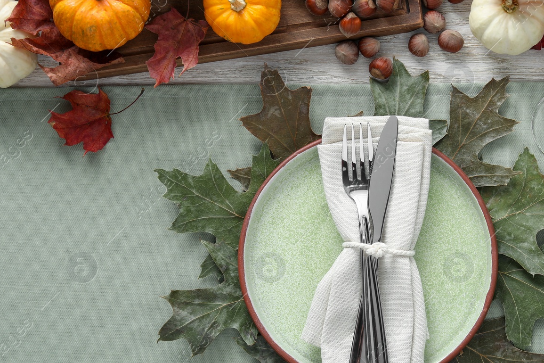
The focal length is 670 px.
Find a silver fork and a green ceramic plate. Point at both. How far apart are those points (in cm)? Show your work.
Silver fork: pixel (360, 198), depth: about 53.1 cm
Green ceramic plate: pixel (315, 245), depth: about 55.7 cm
Gap in the image plane: about 5.4 cm
Depth gap = 55.7 - 53.1 = 2.6 cm
Distance = sqrt(gap in the image plane^2 + depth gap^2) = sqrt(5.4^2 + 2.6^2) = 6.0 cm
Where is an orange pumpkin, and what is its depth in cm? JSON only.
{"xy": [98, 1], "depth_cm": 54.2}
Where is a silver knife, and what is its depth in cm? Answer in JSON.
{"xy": [372, 263], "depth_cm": 52.1}
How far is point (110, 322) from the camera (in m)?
0.589
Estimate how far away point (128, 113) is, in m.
0.598
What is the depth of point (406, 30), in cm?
60.1
